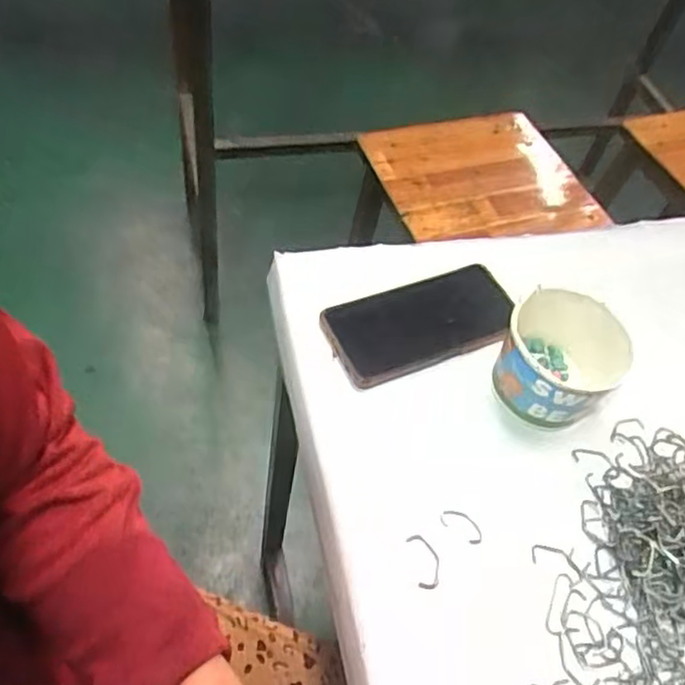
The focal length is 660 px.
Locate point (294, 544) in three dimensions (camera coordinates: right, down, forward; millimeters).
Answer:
(-82, 344, 1124)

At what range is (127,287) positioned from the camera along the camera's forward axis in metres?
1.58

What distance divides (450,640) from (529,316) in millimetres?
246

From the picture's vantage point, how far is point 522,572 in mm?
452

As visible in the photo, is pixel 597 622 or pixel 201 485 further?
pixel 201 485

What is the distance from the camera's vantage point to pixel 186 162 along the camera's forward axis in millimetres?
1418

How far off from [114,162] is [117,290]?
0.30m

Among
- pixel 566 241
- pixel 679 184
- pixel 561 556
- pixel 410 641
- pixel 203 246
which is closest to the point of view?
pixel 410 641

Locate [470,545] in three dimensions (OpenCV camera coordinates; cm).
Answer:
(8.8, 14.0, 45.6)

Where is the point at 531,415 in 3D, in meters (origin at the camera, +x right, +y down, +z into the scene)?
(0.144, 0.056, 0.502)

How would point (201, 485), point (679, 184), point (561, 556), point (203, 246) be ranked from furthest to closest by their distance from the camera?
1. point (203, 246)
2. point (201, 485)
3. point (679, 184)
4. point (561, 556)

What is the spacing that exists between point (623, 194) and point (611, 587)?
0.80 meters

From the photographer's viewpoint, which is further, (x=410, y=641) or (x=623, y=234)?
(x=623, y=234)

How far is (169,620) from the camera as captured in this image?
293mm

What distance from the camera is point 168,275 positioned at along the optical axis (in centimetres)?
153.6

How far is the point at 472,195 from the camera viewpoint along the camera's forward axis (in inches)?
36.10

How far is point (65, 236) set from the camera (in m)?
1.63

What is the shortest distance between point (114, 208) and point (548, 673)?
1.44 metres

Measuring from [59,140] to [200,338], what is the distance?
624 millimetres

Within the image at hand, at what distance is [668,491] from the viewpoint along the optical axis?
1.536 ft

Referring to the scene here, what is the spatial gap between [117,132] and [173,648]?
1.47m

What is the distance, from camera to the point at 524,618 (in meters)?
0.43

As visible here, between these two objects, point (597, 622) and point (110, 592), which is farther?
point (597, 622)
